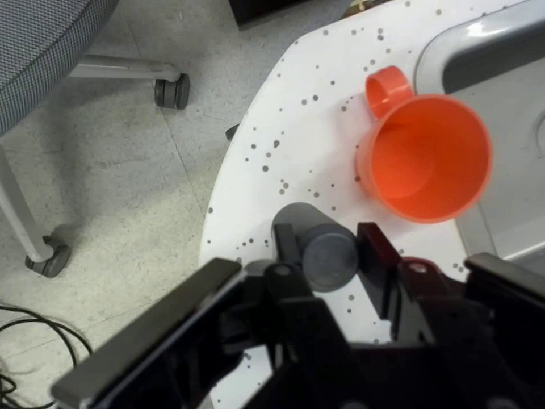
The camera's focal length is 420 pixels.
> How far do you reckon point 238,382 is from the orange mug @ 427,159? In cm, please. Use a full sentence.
The direct distance between point 238,382 and the orange mug @ 427,159 works out to 15.8 cm.
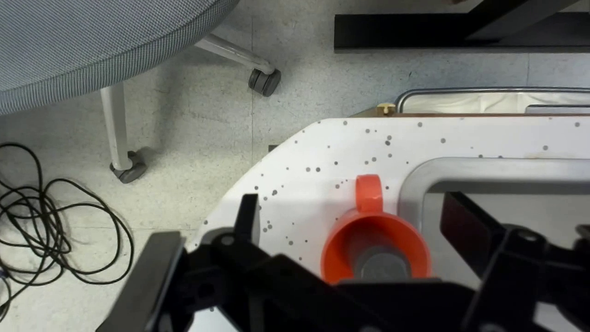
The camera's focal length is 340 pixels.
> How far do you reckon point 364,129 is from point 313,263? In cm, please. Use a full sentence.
The direct distance between point 364,129 and point 313,263 works out to 9.2 cm.
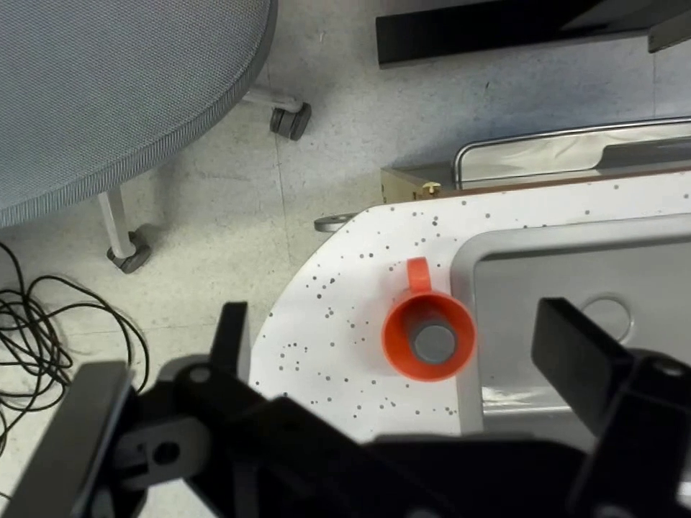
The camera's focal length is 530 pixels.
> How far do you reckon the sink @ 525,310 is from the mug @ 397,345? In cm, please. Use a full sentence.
The direct distance between the sink @ 525,310 and the mug @ 397,345 works out to 14.8 cm.
